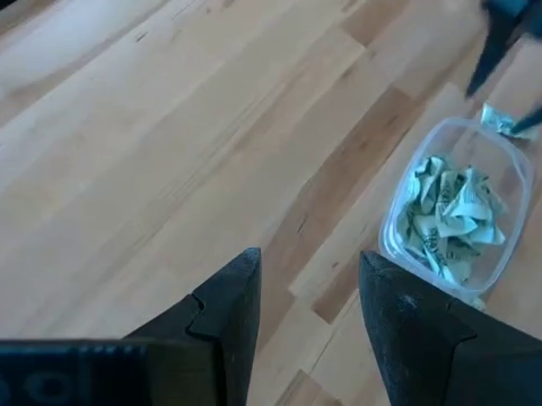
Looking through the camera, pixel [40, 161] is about 30.3 centimetres away.
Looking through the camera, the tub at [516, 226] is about 33.5 centimetres away.
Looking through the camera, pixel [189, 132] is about 32.7 centimetres away.
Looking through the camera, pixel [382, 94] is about 36.5 centimetres away.
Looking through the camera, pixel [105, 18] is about 35.5 centimetres away.
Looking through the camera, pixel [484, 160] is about 35.5 centimetres away.
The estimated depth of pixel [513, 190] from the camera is 34.7 centimetres.
